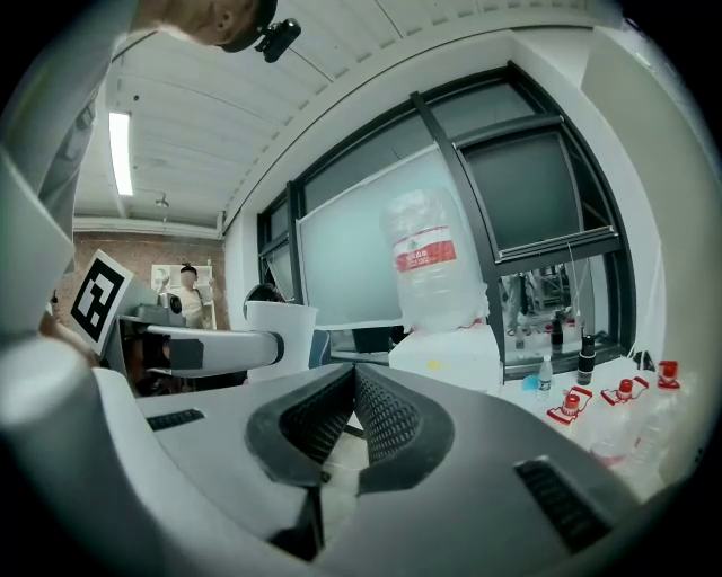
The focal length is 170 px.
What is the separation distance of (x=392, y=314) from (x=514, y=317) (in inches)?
33.85

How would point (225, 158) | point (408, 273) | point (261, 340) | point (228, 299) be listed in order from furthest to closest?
point (228, 299)
point (225, 158)
point (408, 273)
point (261, 340)

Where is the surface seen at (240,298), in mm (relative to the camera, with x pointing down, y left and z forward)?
(204, 1764, 2216)

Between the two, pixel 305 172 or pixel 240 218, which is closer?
pixel 305 172

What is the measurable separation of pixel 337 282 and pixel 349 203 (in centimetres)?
72.3

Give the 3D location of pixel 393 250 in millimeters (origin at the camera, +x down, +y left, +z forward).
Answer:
(-109, -106, 542)

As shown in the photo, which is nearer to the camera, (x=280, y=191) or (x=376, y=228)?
(x=376, y=228)

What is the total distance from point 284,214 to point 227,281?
65.49 inches

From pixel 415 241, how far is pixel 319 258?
4.409 feet

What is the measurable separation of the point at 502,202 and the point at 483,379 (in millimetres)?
1038

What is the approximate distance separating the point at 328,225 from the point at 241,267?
152.9cm

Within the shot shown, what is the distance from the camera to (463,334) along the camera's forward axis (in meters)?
0.442

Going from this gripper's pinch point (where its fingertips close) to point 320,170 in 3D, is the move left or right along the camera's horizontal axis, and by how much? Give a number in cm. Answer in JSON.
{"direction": "left", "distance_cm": 44.0}

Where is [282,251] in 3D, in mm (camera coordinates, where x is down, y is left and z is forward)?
(-437, 1045, 2155)

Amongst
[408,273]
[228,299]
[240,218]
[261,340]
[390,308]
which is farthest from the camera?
[228,299]

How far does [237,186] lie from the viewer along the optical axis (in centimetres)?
197.6

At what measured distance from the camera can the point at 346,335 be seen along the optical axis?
176.4 centimetres

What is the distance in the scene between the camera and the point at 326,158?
5.163 feet

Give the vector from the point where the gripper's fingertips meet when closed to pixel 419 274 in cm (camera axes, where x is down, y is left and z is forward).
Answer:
(-8.1, -17.1, 35.6)

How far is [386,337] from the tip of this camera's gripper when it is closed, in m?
1.654

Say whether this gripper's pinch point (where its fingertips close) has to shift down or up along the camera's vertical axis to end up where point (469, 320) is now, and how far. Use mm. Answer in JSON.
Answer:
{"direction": "down", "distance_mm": 58}

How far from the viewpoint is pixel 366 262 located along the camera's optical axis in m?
1.375

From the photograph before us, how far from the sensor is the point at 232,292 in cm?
241.9

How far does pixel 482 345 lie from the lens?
368mm

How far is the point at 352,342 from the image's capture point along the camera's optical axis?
180.7 centimetres

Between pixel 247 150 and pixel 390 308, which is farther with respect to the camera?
pixel 247 150

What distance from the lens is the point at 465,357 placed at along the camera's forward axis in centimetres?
36.0
